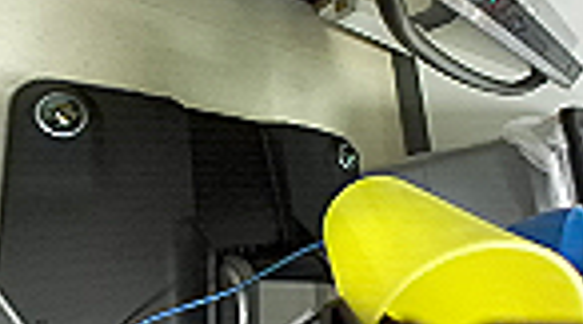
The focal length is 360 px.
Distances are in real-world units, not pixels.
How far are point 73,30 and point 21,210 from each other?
1.670 ft

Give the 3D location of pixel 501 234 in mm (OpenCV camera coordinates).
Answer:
(75, 26, 131)

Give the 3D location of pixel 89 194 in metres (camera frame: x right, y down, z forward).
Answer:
(-0.245, 0.039, 0.438)

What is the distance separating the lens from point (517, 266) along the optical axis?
133 millimetres

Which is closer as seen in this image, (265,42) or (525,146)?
(525,146)

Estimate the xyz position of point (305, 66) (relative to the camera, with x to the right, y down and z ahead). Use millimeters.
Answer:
(45, -311, 1172)

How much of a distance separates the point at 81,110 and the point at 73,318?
24.6 cm

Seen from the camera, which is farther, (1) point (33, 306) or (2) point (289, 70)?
(2) point (289, 70)

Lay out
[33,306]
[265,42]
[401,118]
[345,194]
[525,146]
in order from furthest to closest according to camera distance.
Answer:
1. [401,118]
2. [265,42]
3. [525,146]
4. [33,306]
5. [345,194]

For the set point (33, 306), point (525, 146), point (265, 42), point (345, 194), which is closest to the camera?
point (345, 194)

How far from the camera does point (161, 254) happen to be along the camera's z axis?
46.0 centimetres

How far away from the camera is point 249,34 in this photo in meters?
1.037

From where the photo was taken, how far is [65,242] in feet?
1.354

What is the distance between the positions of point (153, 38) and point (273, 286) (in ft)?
2.289

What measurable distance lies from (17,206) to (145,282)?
16.4 cm

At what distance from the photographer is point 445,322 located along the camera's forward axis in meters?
0.152

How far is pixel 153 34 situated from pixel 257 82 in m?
0.298

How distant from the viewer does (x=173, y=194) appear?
1.613 ft

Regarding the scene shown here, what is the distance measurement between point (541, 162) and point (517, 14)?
1.110ft

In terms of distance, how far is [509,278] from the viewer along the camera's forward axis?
0.446ft

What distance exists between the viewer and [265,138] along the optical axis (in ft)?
2.307

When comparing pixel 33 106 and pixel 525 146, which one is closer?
pixel 33 106

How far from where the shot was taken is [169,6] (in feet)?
2.957
